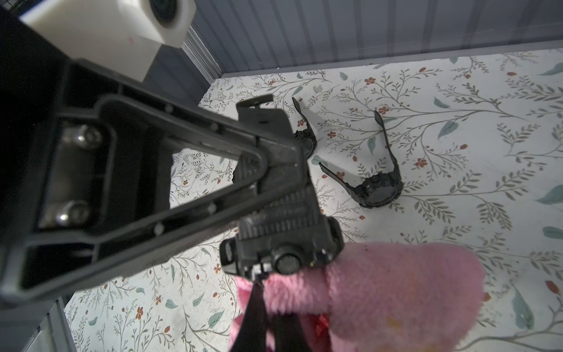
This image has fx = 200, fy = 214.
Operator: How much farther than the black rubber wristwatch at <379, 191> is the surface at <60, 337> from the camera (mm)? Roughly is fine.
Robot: 177
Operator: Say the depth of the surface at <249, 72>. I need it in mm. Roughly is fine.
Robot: 603
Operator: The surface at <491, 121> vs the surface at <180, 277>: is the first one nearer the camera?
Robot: Yes
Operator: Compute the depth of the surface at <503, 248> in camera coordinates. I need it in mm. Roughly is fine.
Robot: 202
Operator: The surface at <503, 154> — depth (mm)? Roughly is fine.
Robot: 238
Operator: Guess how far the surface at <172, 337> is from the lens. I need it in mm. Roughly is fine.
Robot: 312
